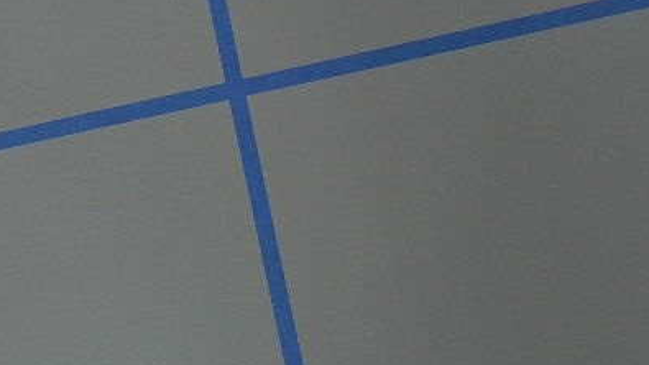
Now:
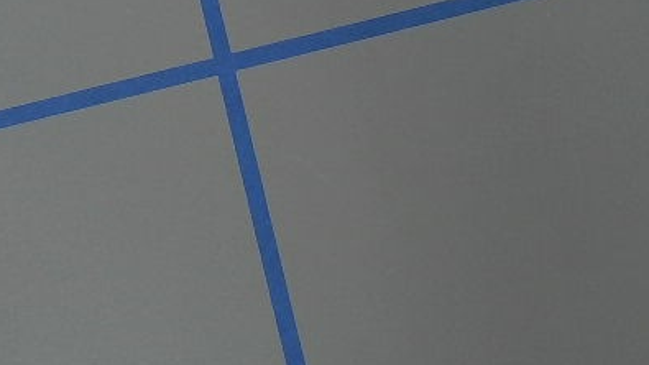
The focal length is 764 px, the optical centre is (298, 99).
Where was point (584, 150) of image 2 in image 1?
[584, 183]
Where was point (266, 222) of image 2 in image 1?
[273, 244]
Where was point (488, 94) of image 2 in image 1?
[493, 125]
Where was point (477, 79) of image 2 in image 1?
[482, 111]
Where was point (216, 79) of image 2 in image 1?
[227, 103]
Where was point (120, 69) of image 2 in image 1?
[135, 91]
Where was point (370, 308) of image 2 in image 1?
[371, 329]
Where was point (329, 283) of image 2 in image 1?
[332, 304]
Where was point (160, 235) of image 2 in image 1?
[170, 253]
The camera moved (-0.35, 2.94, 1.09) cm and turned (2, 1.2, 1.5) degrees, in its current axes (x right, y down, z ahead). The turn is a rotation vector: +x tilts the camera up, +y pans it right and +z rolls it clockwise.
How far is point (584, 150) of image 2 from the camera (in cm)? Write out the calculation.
Same point in image 1: (584, 183)
Lens distortion: small
Corrected for the turn = (584, 183) rotated by (-2, -1.2, -1.5) degrees = (570, 202)
Parallax in y = 202 - 150 = 52 px
Pixels from centre = 202 - 99 = 103 px
Depth = (focal length × move down - pixels from centre × move ahead) / parallax = (764 × 2.94 - 103 × 1.09) / 52 = (2246.16 - 112.27) / 52 = 2133.89 / 52 = 41.0 cm
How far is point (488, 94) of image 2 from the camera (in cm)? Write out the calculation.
Same point in image 1: (493, 125)
Lens distortion: small
Corrected for the turn = (493, 125) rotated by (-2, -1.2, -1.5) degrees = (477, 147)
Parallax in y = 147 - 94 = 53 px
Pixels from centre = 147 - 99 = 48 px
Depth = (focal length × move down - pixels from centre × move ahead) / parallax = (764 × 2.94 - 48 × 1.09) / 53 = (2246.16 - 52.32) / 53 = 2193.84 / 53 = 41.4 cm
